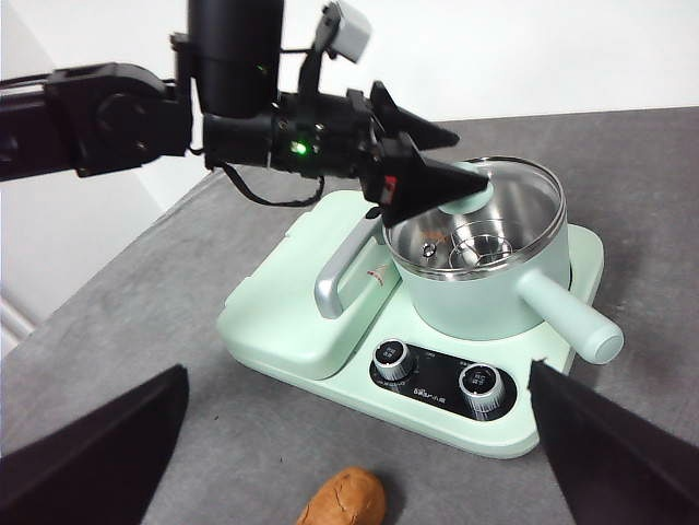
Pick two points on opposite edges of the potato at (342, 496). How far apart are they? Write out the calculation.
True size ≈ 5.9 cm
Endpoints: (314, 496), (386, 496)
Size in pixels = 386 - 314 = 72 px
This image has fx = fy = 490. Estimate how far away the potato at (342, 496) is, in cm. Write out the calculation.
Distance from the camera = focal length * true size / size in pixels = 490 * 5.9 / 72 = 40.2 cm
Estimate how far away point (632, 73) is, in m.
0.682
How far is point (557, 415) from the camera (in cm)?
10.6
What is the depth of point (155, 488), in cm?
10.8
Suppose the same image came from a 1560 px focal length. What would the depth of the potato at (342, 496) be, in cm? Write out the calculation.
Distance from the camera = focal length * true size / size in pixels = 1560 * 5.9 / 72 = 127.8 cm
